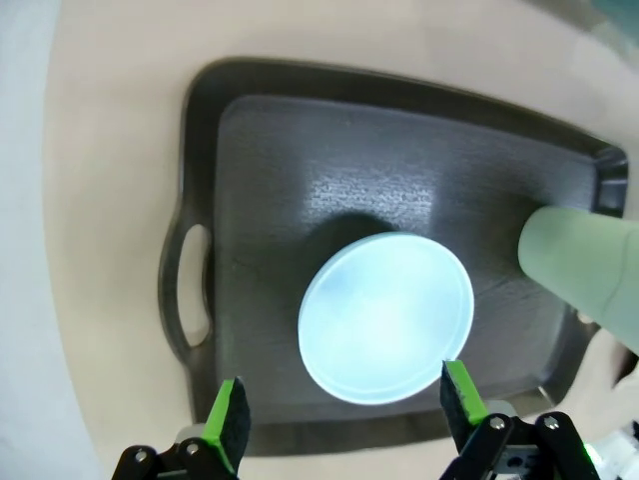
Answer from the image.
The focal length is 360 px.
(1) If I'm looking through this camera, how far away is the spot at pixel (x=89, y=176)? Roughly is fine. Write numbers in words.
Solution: Twenty centimetres
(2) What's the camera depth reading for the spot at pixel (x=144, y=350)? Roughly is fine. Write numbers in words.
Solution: Twenty-four centimetres
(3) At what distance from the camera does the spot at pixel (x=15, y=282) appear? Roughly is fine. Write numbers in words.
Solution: Twenty centimetres
